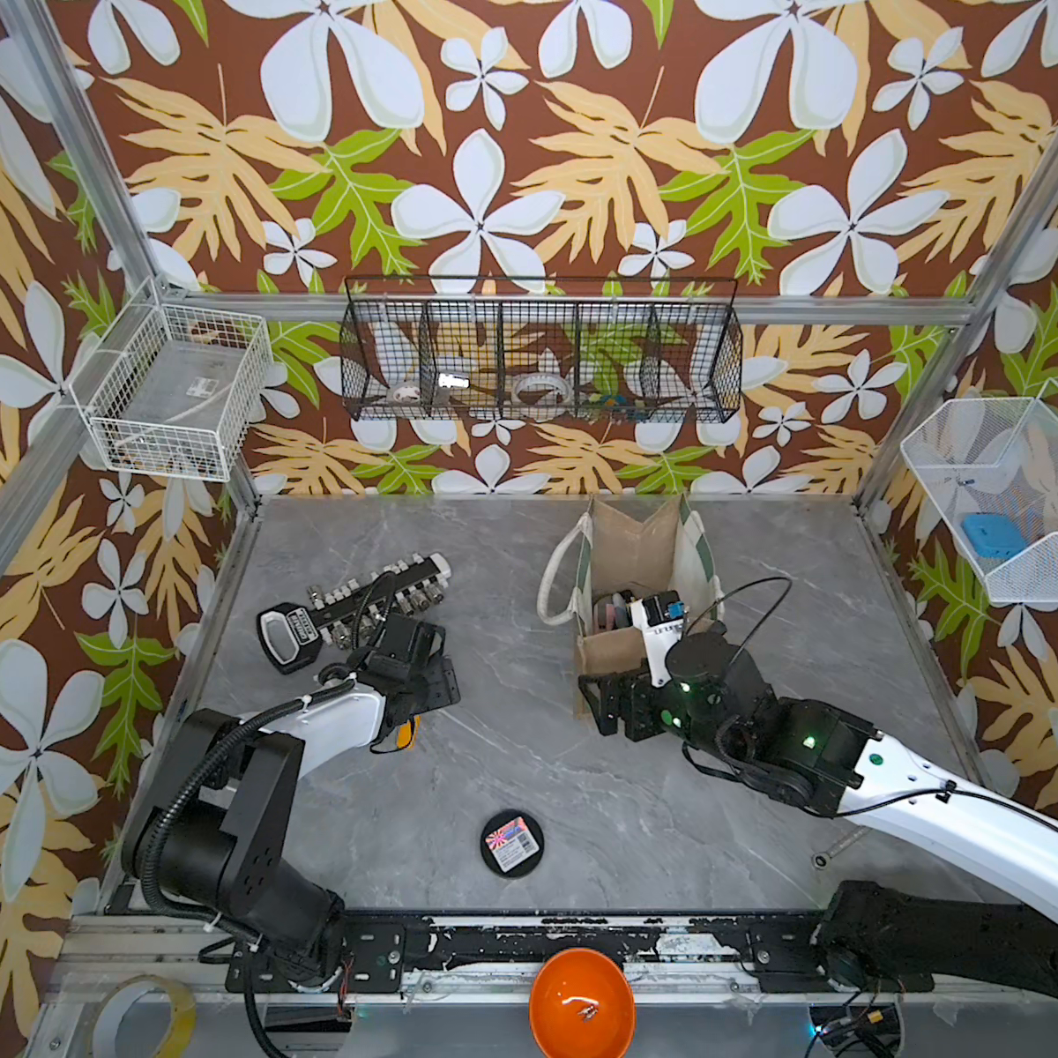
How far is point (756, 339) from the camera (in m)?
1.007
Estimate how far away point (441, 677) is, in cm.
86.5
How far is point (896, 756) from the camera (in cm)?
50.2
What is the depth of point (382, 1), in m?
0.685
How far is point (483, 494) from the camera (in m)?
1.263
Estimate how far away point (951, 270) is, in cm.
91.9
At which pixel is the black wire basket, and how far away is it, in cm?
(453, 348), 99.8 cm
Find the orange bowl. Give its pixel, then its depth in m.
(582, 1002), 0.719 m
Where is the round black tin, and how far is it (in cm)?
(511, 843), 82.0 cm
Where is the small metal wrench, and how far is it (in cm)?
(820, 860), 82.2 cm
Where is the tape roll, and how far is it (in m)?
(177, 1042), 0.670 m
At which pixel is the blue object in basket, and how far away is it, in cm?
(993, 536), 82.3 cm
